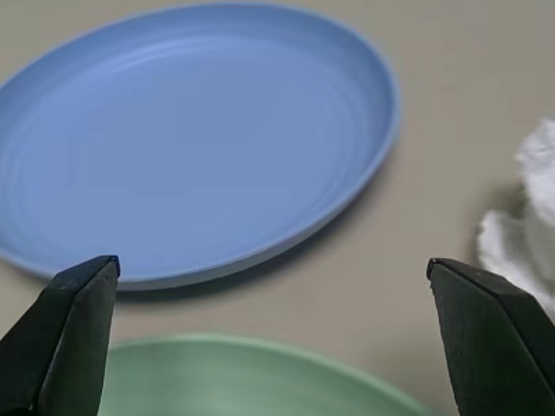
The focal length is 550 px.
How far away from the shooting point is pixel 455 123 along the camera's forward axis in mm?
247

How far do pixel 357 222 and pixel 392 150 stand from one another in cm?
4.5

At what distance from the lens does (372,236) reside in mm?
206

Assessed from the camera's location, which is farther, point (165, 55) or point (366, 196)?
point (165, 55)

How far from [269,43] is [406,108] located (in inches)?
3.14

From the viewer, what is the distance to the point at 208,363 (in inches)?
6.67

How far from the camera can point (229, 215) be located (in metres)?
0.21

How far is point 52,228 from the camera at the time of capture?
21.2 centimetres

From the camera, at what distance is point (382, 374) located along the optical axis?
0.17 m

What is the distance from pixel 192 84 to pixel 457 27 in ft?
0.48

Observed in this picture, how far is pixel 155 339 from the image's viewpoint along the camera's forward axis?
17.0 centimetres

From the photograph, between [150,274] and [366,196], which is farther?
[366,196]

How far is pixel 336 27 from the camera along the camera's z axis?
0.879 feet

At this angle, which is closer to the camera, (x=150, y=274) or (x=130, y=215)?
(x=150, y=274)

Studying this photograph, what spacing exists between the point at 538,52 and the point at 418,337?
17.9 cm

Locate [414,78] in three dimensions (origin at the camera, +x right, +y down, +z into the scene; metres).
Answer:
(0.066, -0.063, 0.276)

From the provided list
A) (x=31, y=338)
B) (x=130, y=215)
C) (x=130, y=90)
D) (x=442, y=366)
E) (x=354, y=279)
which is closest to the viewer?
(x=31, y=338)

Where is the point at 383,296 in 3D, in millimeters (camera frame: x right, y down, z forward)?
(35, 30, 186)

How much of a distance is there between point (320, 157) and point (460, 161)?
0.06 meters

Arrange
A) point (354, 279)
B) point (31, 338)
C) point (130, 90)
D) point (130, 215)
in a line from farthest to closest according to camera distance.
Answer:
point (130, 90)
point (130, 215)
point (354, 279)
point (31, 338)

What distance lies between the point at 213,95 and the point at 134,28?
2.77 inches

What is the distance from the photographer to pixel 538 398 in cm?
8.1

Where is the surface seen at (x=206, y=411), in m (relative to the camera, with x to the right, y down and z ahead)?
(-0.021, 0.061, 0.161)
